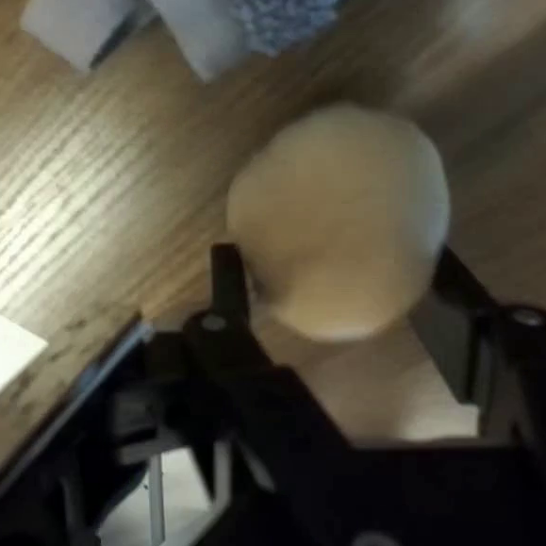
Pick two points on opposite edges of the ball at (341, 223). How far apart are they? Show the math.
Actual span ≈ 5.0 cm
Edges: (230, 185), (439, 257)
Apparent span = √((439 − 230)² + (257 − 185)²) = 221 px
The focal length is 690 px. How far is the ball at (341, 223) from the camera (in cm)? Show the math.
Depth = focal length × actual span / apparent span = 690 × 5.0 / 221 = 15.6 cm
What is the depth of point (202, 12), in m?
0.127
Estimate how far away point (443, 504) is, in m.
0.085
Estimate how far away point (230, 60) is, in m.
0.136
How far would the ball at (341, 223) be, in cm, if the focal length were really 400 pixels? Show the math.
Depth = focal length × actual span / apparent span = 400 × 5.0 / 221 = 9.0 cm
